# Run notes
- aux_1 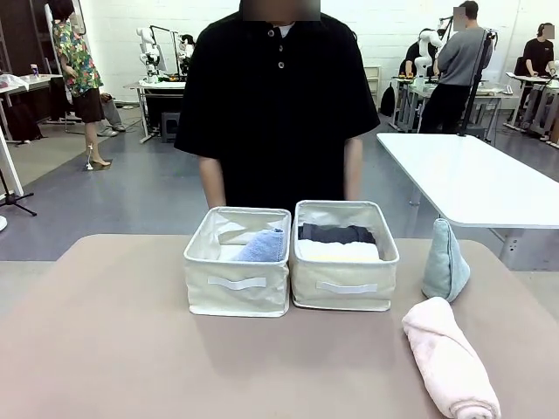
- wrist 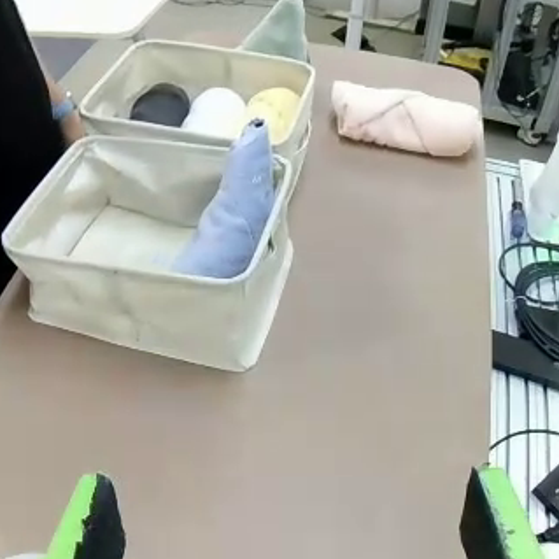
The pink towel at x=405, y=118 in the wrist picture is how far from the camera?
92.9 cm
